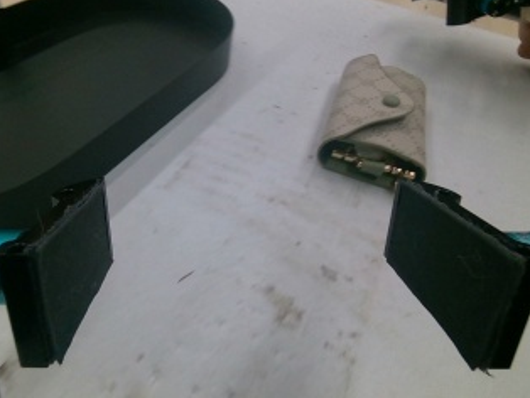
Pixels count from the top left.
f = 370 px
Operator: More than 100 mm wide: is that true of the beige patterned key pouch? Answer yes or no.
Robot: No
